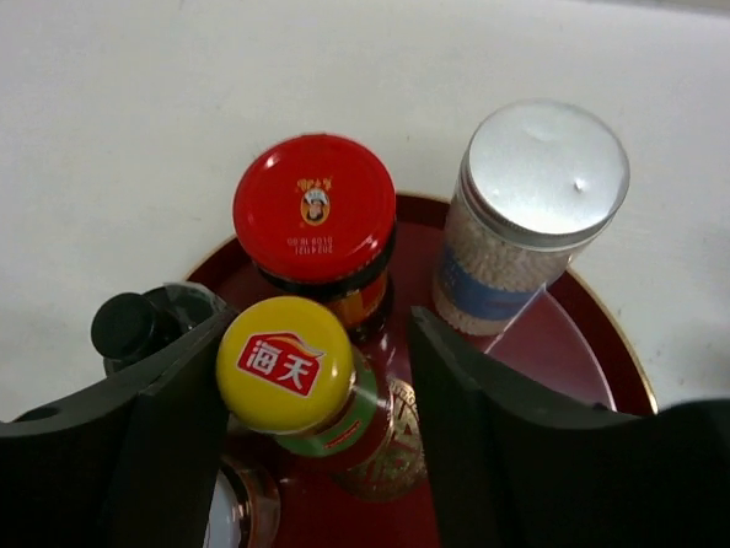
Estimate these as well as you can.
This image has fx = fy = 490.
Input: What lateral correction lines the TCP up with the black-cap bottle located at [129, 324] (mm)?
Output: left 69 mm
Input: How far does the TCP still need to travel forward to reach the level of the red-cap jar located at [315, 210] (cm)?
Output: approximately 5.6 cm
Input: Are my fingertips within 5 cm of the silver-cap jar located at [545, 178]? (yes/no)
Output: no
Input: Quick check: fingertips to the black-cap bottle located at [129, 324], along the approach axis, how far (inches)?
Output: approximately 0.4 in
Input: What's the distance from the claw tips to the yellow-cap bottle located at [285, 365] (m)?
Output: approximately 0.037 m
